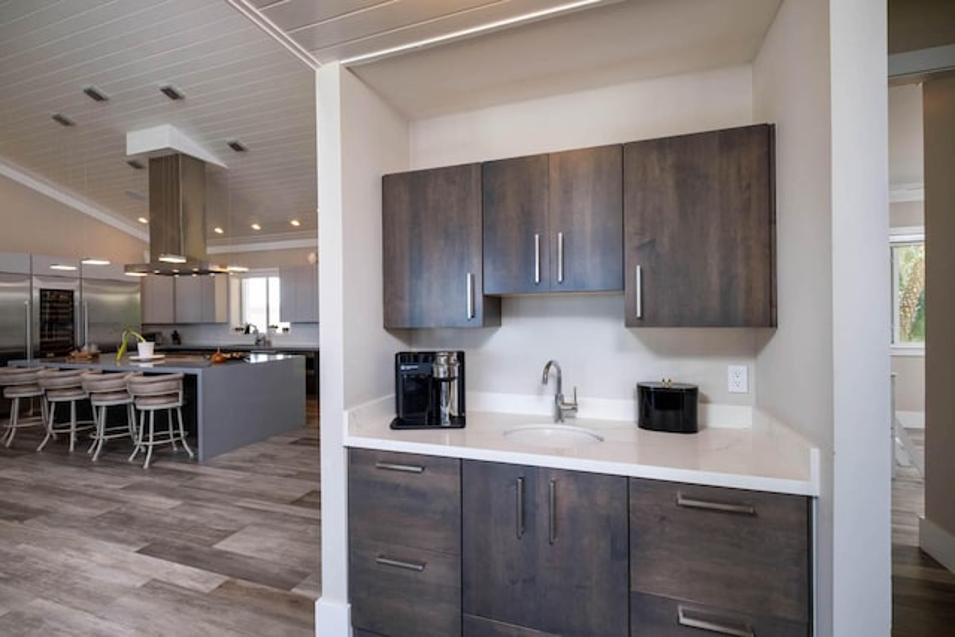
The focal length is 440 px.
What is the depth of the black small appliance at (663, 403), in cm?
172.9
